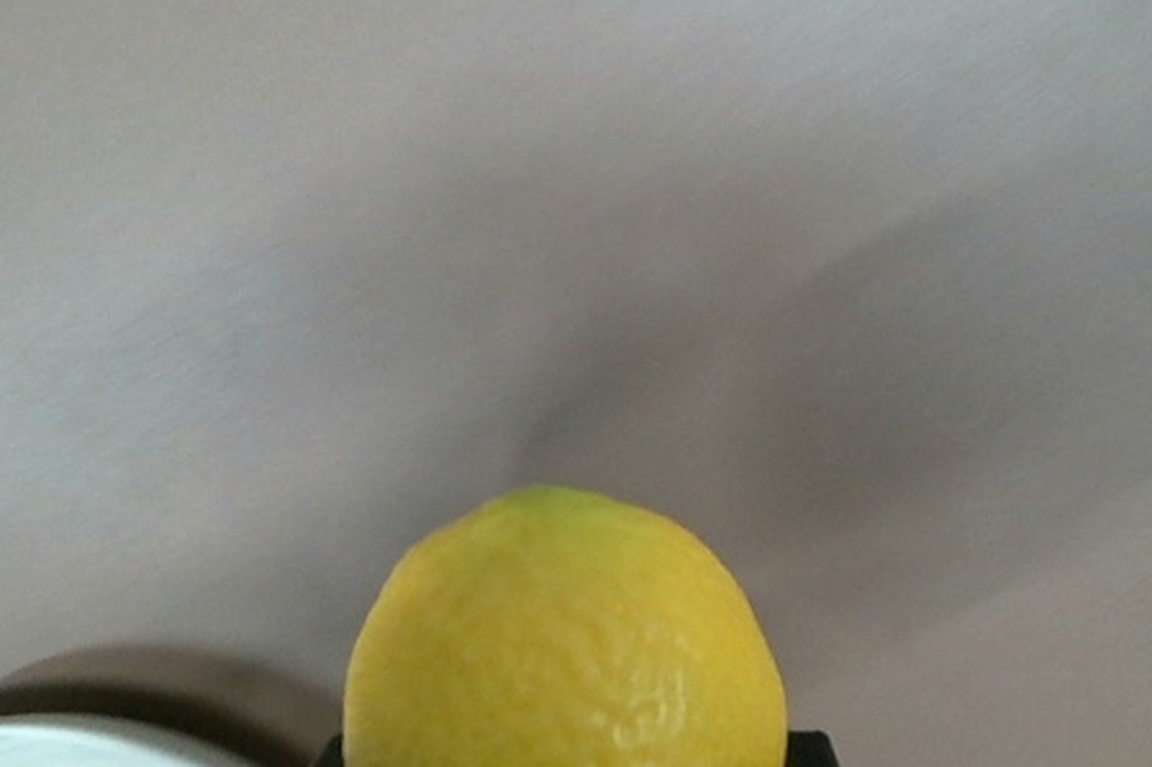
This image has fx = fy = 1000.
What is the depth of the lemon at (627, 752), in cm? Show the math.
Physical span ≈ 6.2 cm
Endpoints: (345, 752), (783, 752)
Apparent span = 783 - 345 = 438 px
Depth = focal length · physical span / apparent span = 1000 · 6.2 / 438 = 14.2 cm
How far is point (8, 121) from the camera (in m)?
0.22
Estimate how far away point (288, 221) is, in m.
0.22
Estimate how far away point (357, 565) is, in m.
0.25
